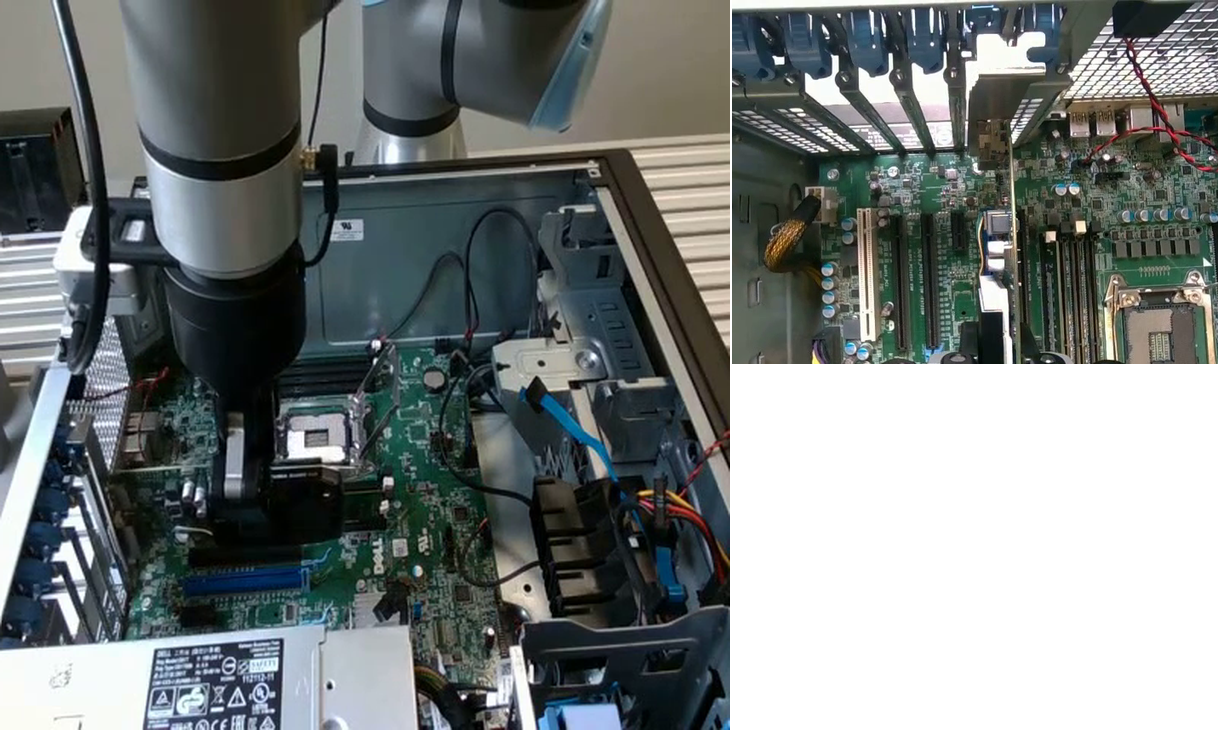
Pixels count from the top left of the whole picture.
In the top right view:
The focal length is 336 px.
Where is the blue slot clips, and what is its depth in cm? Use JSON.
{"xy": [869, 43], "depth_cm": 11.1}
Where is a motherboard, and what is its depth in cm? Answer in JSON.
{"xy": [945, 281], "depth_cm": 23.0}
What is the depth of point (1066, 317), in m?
0.228
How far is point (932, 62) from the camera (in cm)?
11.8
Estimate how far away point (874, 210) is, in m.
0.224
